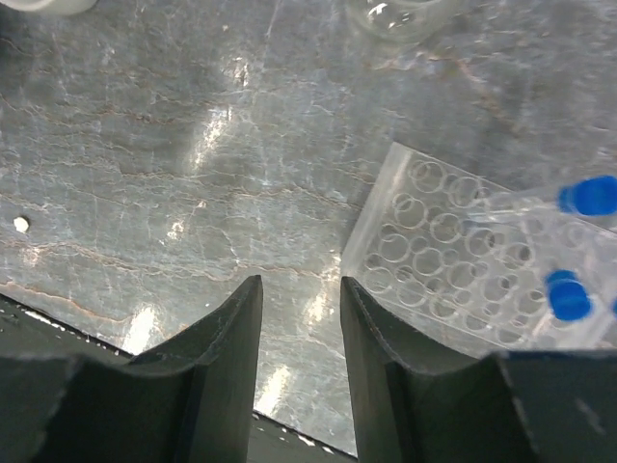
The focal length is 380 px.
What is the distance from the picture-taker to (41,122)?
0.218 m

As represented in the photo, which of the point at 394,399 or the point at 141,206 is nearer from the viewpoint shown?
the point at 394,399

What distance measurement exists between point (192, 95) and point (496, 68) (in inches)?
6.27

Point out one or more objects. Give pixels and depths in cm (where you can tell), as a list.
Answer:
- clear rack (439, 246)
- grey table (165, 155): 21.7 cm

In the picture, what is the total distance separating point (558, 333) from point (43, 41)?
0.342m

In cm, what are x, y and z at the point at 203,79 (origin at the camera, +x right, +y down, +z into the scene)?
(-5.5, -8.2, 20.3)

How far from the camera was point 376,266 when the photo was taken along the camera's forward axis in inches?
8.87

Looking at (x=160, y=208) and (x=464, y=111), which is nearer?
(x=464, y=111)

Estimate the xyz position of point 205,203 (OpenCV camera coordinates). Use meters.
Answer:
(-0.060, -0.017, 0.223)

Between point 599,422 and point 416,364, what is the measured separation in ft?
0.122

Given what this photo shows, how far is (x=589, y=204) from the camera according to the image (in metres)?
0.122

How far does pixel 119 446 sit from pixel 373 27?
20.1cm

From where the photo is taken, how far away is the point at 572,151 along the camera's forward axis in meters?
0.197

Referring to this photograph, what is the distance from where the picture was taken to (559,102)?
19.0 centimetres

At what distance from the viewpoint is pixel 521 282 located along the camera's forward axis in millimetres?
220

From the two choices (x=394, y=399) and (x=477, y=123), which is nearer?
(x=394, y=399)

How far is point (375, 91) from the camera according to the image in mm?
197

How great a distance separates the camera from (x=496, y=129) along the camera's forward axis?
19.7 centimetres
